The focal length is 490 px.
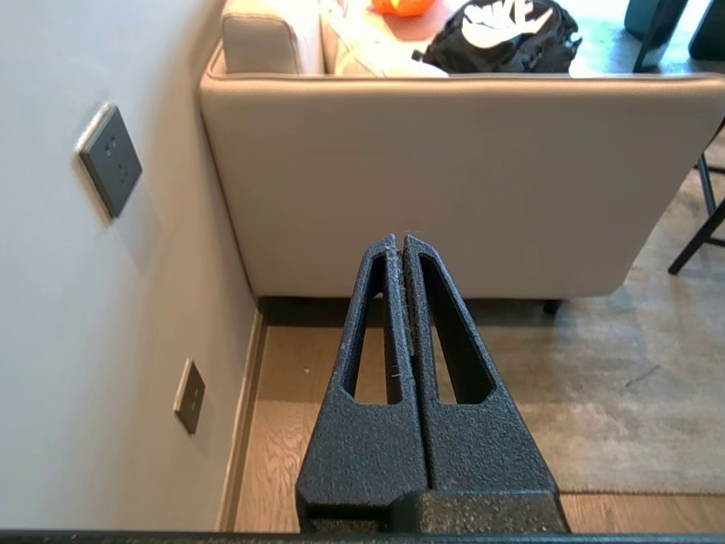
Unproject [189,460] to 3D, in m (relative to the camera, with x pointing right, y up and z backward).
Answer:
(-0.262, -0.286, -0.738)

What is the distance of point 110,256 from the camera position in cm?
49.8

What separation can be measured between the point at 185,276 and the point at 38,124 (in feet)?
1.139

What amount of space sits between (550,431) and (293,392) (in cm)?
57.9

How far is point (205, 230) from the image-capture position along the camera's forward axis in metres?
0.807

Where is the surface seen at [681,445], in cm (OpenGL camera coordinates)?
(68.5, -37.3, -104.9)

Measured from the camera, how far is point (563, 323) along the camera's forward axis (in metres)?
1.255

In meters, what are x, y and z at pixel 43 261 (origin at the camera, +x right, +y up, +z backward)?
(-0.257, 0.008, -0.392)

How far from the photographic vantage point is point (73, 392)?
43.5 centimetres

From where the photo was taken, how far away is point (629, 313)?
1278 millimetres

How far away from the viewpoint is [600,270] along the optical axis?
3.468 feet

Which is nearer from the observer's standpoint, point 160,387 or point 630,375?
point 160,387

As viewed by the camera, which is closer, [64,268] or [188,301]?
[64,268]

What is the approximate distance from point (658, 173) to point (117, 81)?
850 mm

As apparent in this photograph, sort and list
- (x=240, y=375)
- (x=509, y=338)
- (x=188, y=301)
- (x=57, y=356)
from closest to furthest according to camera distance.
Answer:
(x=57, y=356) < (x=188, y=301) < (x=240, y=375) < (x=509, y=338)

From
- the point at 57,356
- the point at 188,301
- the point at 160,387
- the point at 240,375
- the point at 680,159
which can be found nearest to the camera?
the point at 57,356

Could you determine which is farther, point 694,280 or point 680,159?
point 694,280

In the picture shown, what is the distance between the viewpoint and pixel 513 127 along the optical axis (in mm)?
793

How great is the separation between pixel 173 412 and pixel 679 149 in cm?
89.7

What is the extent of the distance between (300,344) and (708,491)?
3.034 ft

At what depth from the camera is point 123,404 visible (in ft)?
1.721

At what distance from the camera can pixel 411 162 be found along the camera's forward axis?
0.846 meters

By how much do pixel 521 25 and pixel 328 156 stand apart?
0.722 metres
